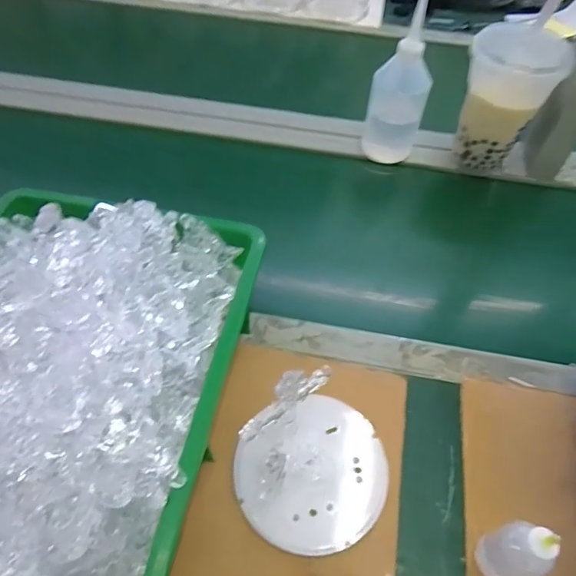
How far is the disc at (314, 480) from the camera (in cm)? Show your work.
Endpoints: (310, 395), (310, 557)
Real span ≈ 14.0 cm
Span in pixels = 557 - 395 = 162 px
Focal length ≈ 460 px
Distance from the camera = focal length · real span / span in pixels = 460 · 14.0 / 162 = 39.8 cm
